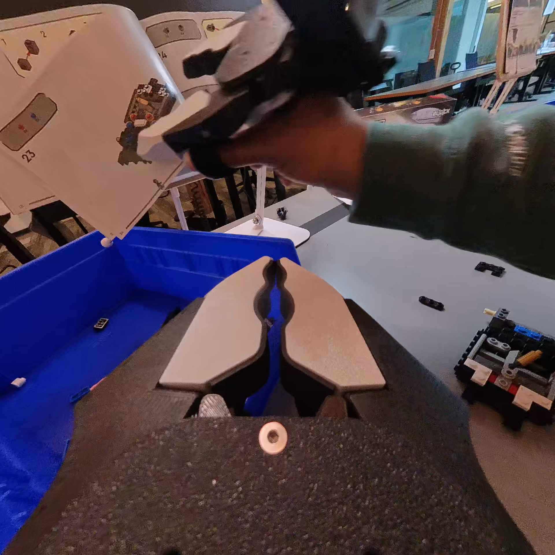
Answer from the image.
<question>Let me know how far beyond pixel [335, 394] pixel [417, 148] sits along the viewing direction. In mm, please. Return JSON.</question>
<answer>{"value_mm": 78}</answer>
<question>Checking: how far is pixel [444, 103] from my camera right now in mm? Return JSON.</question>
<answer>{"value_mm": 503}</answer>
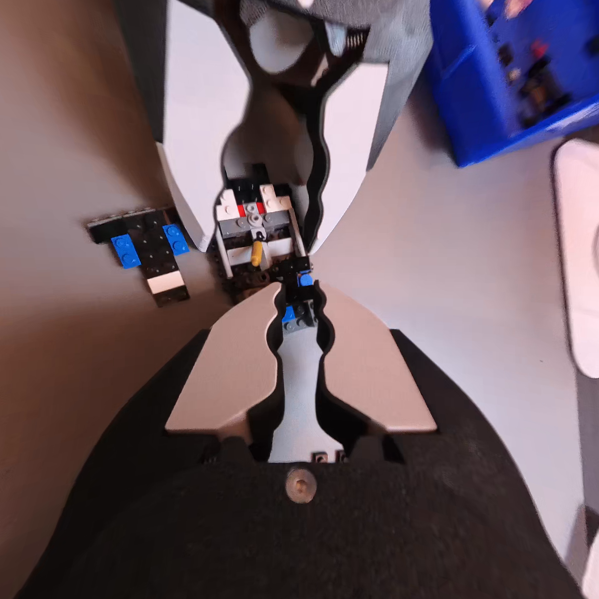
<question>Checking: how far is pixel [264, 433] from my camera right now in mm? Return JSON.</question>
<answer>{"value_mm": 75}</answer>
